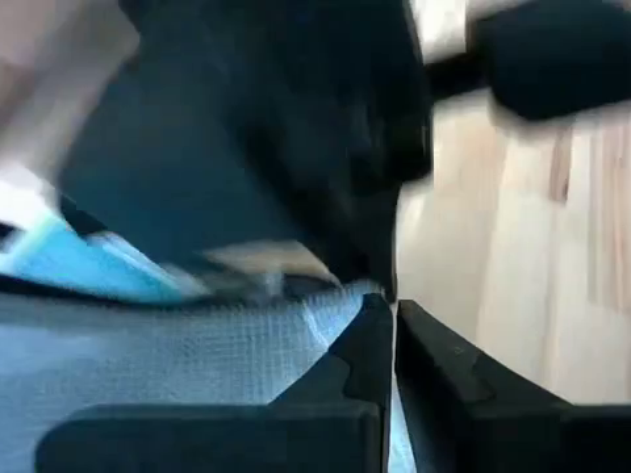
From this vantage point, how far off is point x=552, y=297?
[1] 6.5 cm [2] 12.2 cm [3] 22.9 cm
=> [3] 22.9 cm
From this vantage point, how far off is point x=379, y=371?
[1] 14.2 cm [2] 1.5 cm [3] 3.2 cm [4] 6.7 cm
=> [4] 6.7 cm
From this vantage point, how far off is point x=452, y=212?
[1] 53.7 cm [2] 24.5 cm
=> [2] 24.5 cm
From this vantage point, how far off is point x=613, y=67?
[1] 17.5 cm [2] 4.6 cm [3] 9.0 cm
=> [3] 9.0 cm
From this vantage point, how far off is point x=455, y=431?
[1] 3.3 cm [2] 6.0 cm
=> [2] 6.0 cm
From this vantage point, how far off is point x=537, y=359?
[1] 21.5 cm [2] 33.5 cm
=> [1] 21.5 cm
